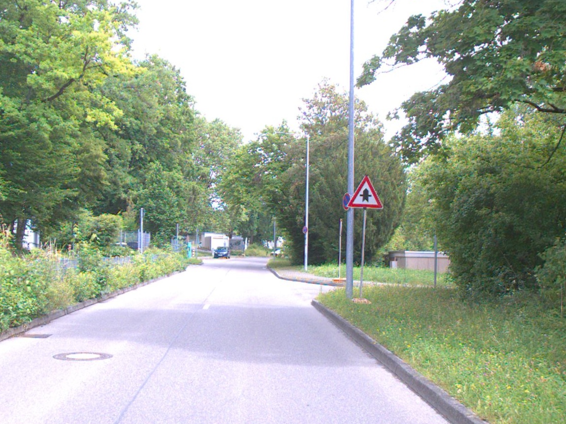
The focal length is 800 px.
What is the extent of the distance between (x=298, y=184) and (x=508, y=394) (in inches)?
2025

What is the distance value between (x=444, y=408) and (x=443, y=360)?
4.49 ft

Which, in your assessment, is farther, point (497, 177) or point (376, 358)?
point (497, 177)

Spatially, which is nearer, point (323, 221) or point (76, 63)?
point (76, 63)

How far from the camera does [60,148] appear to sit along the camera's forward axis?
37.0 metres

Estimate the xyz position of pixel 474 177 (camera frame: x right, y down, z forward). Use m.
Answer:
(4.65, -0.79, 19.61)

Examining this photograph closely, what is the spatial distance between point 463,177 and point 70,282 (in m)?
9.49

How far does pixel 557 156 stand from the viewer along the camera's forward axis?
19620 mm

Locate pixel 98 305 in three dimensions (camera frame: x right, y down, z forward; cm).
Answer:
(-435, 211, 1865)

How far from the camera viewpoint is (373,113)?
60.5 meters

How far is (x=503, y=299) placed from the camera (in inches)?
662

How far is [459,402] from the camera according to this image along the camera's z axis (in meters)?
7.26

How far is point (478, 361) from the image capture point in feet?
29.5

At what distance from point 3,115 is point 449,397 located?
29.5 m

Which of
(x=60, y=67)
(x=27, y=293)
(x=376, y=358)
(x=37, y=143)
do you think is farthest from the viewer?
(x=37, y=143)

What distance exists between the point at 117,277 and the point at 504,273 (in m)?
10.9

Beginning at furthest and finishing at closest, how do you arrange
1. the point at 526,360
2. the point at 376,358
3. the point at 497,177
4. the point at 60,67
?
1. the point at 60,67
2. the point at 497,177
3. the point at 376,358
4. the point at 526,360

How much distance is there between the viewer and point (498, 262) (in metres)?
18.0

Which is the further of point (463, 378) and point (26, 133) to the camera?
point (26, 133)

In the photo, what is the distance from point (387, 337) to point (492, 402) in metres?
4.97

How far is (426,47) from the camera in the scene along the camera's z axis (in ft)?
42.0

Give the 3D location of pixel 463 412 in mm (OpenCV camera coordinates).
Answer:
(1583, 1679, 6994)

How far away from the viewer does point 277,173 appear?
201 feet
